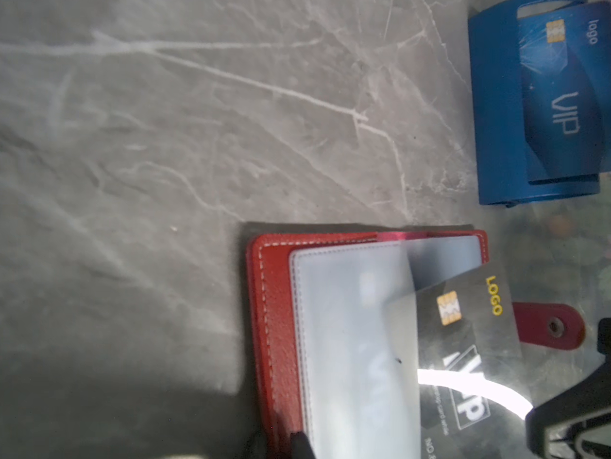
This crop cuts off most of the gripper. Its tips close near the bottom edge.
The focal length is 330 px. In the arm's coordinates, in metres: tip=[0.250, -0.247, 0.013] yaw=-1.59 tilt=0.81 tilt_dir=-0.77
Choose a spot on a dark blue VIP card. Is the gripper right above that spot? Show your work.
Dark blue VIP card: pixel (571, 86)
Where the gripper would land: (264, 444)
Error right in the image: about 0.175 m
Error up in the image: about 0.150 m
Image right, in the arm's axes = (cos(yaw), sin(yaw)) = (cos(-1.59), sin(-1.59)) = (-0.019, -1.000)
Image up, in the arm's axes = (-sin(yaw), cos(yaw)) = (1.000, -0.019)
Move = error right * image right + error up * image up = 0.175 * (-0.019, -1.000) + 0.150 * (1.000, -0.019) = (0.147, -0.178) m
Goal = tip + move = (0.250, -0.247) + (0.147, -0.178) = (0.397, -0.425) m
Distance to move = sqrt(0.147^2 + (-0.178)^2) = 0.231 m
Lined up (within 0.02 m)? 0.231 >= 0.02, so no
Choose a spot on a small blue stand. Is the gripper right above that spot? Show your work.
Small blue stand: pixel (503, 151)
Where the gripper would land: (264, 444)
Error right in the image: about 0.158 m
Error up in the image: about 0.121 m
Image right, in the arm's axes = (cos(yaw), sin(yaw)) = (cos(-1.59), sin(-1.59)) = (-0.019, -1.000)
Image up, in the arm's axes = (-sin(yaw), cos(yaw)) = (1.000, -0.019)
Move = error right * image right + error up * image up = 0.158 * (-0.019, -1.000) + 0.121 * (1.000, -0.019) = (0.118, -0.160) m
Goal = tip + move = (0.250, -0.247) + (0.118, -0.160) = (0.368, -0.407) m
Distance to move = sqrt(0.118^2 + (-0.160)^2) = 0.199 m
Lined up (within 0.02 m)? 0.199 >= 0.02, so no
